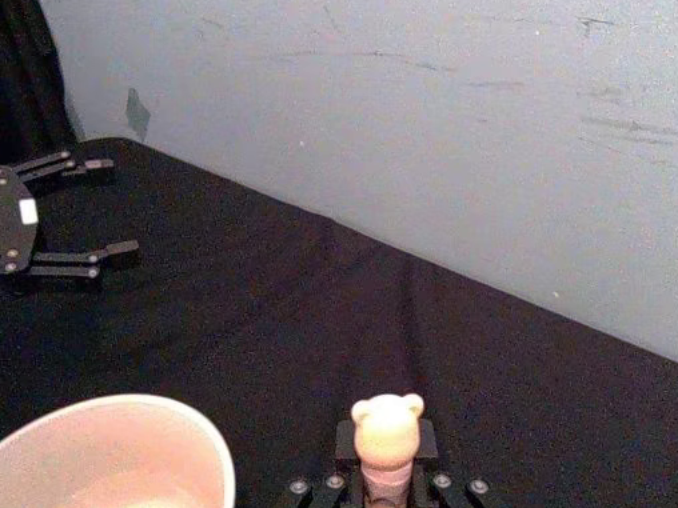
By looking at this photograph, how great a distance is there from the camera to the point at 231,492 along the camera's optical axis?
22.5 cm

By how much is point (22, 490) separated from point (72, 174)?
20.1cm

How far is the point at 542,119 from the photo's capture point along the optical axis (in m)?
0.372

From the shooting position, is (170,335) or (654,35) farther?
(170,335)

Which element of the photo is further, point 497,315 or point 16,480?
point 497,315

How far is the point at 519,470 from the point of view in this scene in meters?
0.304

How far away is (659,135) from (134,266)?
1.126ft

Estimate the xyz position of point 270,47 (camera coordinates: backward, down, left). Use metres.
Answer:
(-0.525, -0.203, 0.067)

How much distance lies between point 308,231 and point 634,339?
31.6 centimetres

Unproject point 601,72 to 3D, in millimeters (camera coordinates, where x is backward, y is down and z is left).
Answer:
(-332, -117, -168)

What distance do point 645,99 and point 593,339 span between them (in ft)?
0.578

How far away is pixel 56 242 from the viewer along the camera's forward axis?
0.565 meters

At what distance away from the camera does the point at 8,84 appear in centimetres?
82.4

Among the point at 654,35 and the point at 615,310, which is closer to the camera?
the point at 654,35

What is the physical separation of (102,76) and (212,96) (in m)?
0.267

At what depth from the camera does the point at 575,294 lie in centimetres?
41.2

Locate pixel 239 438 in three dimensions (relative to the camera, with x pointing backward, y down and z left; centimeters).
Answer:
(-33.8, 11.9, 6.4)

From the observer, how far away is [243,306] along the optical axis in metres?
0.453

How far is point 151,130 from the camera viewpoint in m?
0.761

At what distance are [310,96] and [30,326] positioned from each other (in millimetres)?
322

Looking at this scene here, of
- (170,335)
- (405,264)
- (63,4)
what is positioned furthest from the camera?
(63,4)

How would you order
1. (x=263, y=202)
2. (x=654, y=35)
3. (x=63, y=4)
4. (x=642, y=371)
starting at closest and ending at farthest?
1. (x=654, y=35)
2. (x=642, y=371)
3. (x=263, y=202)
4. (x=63, y=4)

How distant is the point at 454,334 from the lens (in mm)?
406
